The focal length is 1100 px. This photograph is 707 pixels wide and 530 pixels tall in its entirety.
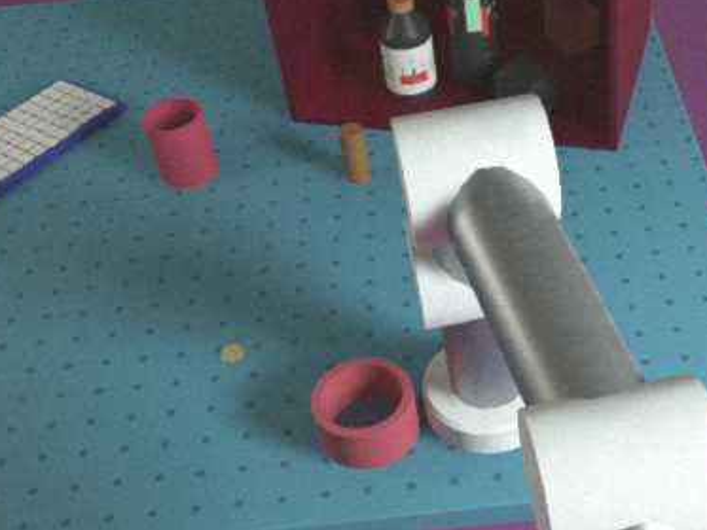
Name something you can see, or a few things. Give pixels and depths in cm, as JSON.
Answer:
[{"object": "cube", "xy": [527, 80], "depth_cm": 131.3}]

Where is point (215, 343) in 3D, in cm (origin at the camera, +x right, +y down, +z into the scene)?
(-14.0, 8.1, 115.7)

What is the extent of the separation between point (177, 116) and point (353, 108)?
21.9 centimetres

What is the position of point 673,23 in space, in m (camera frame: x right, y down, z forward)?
(0.834, -0.633, 2.784)

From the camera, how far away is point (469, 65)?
139.1 cm

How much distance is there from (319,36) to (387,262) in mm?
398

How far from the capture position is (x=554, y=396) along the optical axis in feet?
2.055

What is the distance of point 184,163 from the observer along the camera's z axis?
1.338m

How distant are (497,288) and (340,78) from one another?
845 millimetres

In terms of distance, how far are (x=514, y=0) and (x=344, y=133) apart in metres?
0.401

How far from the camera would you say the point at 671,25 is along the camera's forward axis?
2.779 m

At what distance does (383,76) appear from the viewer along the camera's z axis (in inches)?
57.69

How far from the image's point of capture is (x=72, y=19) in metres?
1.719

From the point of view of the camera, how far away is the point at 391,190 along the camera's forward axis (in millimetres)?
1299

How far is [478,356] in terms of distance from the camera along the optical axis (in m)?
0.942
